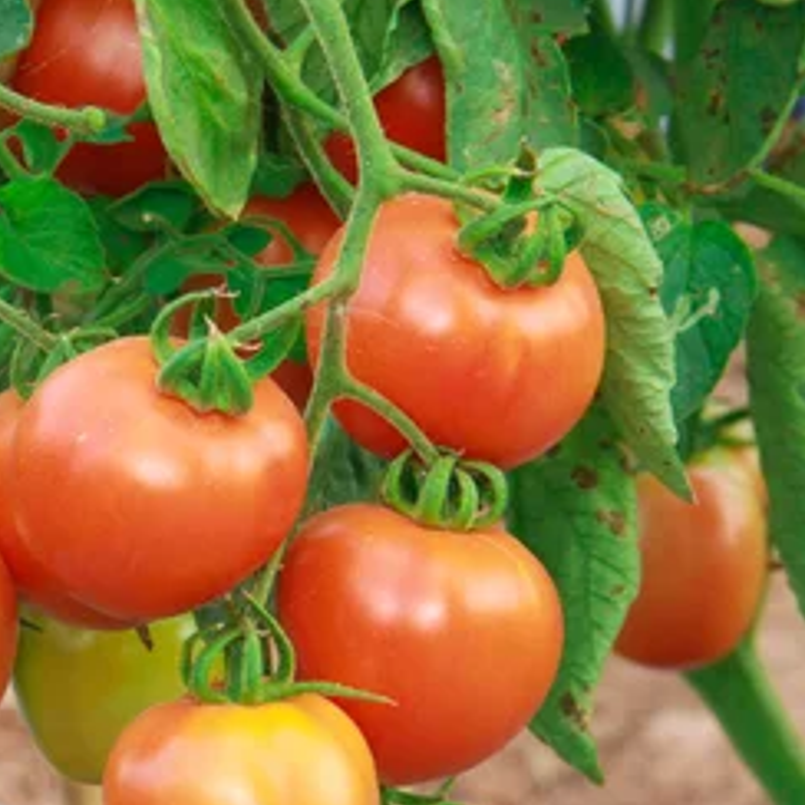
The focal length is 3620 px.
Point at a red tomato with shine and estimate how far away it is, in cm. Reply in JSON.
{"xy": [153, 486], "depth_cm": 77.9}
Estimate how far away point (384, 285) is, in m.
0.81
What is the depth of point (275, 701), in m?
0.81
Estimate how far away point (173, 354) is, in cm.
78.7
